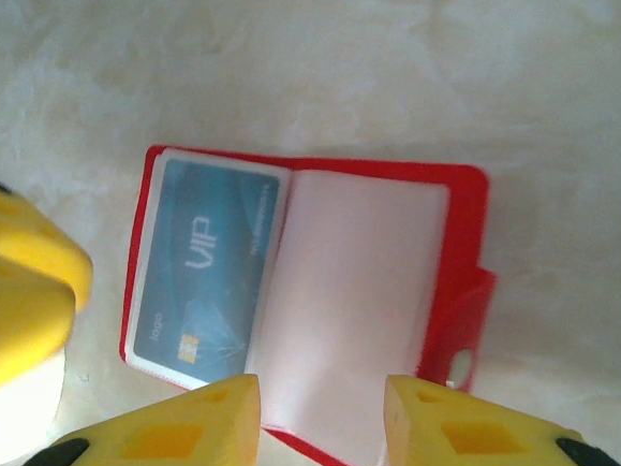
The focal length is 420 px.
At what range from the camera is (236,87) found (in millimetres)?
190

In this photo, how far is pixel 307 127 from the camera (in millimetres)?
172

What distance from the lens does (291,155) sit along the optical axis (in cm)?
17.5

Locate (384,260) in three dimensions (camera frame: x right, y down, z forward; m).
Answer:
(0.025, 0.009, 0.140)

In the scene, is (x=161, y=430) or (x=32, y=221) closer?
(x=161, y=430)

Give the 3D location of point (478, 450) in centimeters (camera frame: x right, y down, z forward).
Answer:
(2.9, 3.7, 7.1)

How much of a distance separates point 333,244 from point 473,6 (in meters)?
0.10

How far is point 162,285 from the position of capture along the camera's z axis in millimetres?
182

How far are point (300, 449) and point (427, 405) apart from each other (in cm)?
9.2

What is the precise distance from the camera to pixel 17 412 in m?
0.21

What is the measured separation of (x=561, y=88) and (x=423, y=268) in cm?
7.3

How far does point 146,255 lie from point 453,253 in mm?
132

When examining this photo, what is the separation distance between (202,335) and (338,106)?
0.11m

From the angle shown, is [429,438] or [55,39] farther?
[55,39]

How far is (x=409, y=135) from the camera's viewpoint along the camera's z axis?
15.4 centimetres

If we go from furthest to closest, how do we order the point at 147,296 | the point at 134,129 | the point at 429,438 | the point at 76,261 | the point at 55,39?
the point at 55,39 > the point at 134,129 > the point at 147,296 > the point at 76,261 > the point at 429,438

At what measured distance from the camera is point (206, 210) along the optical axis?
0.17 m

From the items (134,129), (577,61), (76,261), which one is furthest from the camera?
(134,129)

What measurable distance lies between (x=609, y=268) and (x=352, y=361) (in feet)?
0.28

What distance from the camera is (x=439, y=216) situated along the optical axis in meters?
0.13

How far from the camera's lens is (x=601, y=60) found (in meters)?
0.13

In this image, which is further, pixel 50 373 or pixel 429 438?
pixel 50 373

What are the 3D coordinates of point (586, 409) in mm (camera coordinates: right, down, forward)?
(84, 54, 124)
